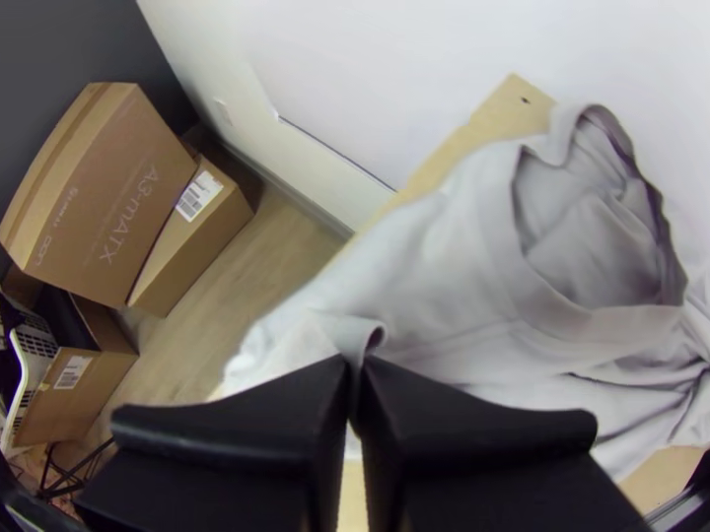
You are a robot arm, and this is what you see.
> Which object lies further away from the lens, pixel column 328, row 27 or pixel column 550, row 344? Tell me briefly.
Pixel column 328, row 27 lies farther out.
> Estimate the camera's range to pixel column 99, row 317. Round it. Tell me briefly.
39 inches or so.
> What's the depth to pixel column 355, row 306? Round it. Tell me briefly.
Looks like 7 inches.
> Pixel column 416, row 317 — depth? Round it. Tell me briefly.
Estimated at 7 inches.
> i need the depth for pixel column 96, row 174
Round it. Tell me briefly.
Around 24 inches.
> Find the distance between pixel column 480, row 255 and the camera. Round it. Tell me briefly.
7 inches, roughly.
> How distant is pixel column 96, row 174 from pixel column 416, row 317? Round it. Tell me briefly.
Straight line: 32 inches.
